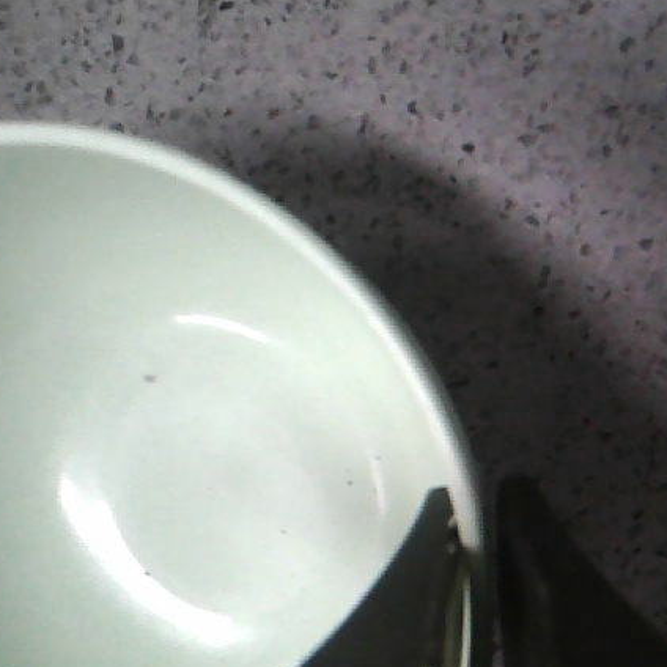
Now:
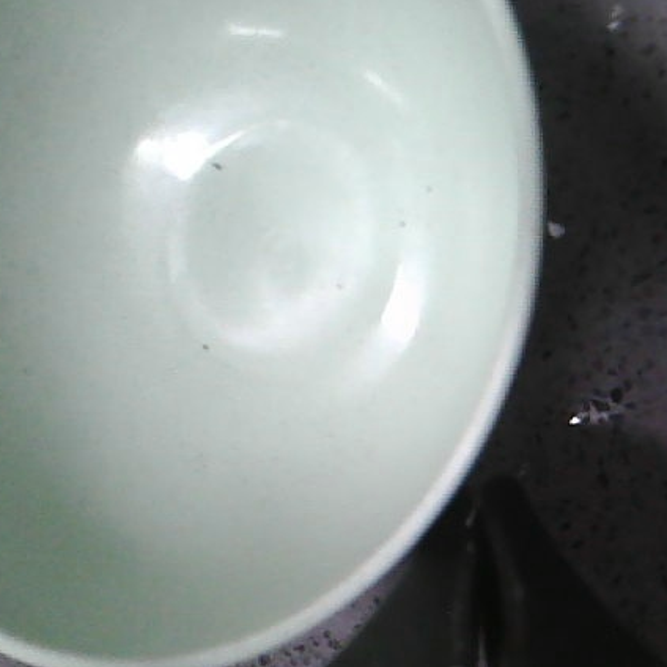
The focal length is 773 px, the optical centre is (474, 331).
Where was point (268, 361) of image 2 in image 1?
[196, 601]
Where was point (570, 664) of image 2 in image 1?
on the gripper
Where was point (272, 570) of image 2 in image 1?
out of view
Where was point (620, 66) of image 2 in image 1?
[546, 332]
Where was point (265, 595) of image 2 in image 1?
out of view
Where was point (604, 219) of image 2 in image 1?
[528, 475]
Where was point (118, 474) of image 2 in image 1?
out of view
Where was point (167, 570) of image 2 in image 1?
out of view
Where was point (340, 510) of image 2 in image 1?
out of view
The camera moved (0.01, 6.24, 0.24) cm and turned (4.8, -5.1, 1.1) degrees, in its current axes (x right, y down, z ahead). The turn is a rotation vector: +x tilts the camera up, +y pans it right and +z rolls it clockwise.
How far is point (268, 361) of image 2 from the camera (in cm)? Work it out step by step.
Match in image 1: (196, 601)
Lens distortion: small
Without the rotation = (196, 601) rotated by (-4.8, 5.1, -1.1) degrees = (269, 672)
Parallax in y = 672 - 361 = 311 px
Pixels from centre = 672 - 331 = 341 px
Depth = (focal length × move down - pixels from centre × move ahead) / parallax = (773 × 6.24 - 341 × 0.24) / 311 = (4823.52 - 81.84) / 311 = 4741.68 / 311 = 15.2 cm
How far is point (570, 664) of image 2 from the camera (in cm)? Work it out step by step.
Match in image 1: it moves with the camera, so can't triangulate
Estimated depth ≈ 6.9 cm
